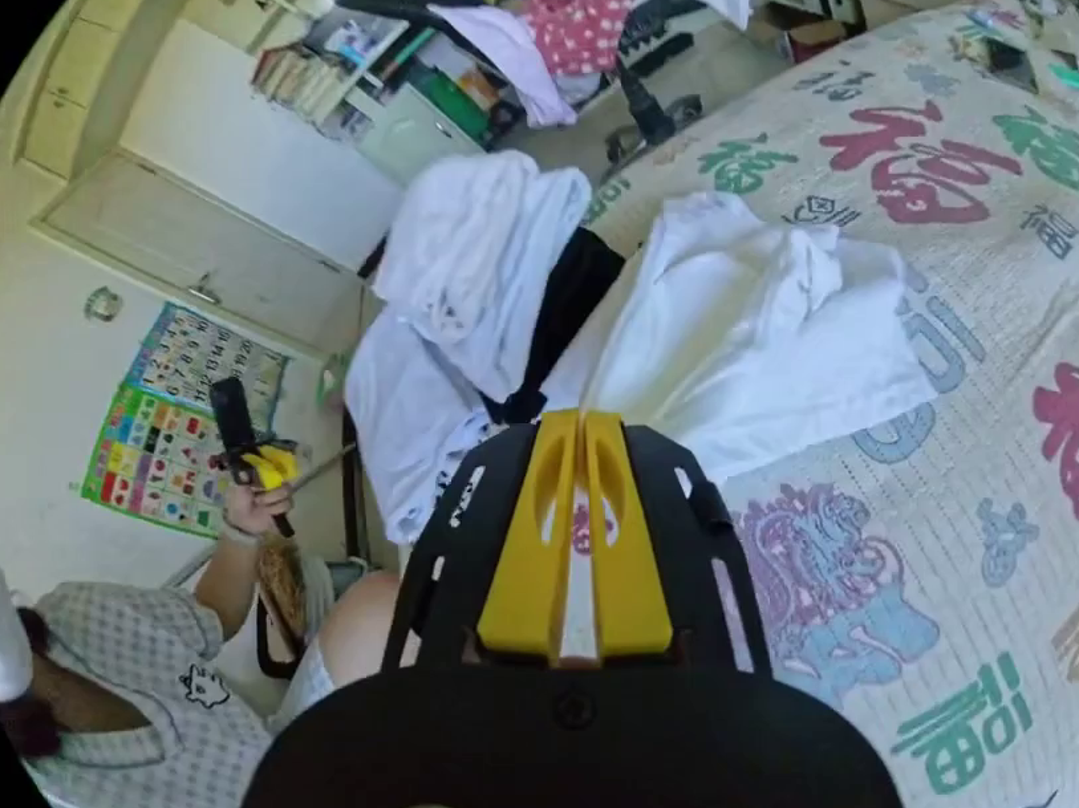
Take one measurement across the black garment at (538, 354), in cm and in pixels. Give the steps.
Actual size ≈ 18.4 cm
Edge pixels: (500, 423), (602, 242)
Apparent size = √((602 − 500)² + (423 − 242)²) = 208 px
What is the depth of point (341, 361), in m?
1.43
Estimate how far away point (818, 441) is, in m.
0.23
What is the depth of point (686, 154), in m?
0.38
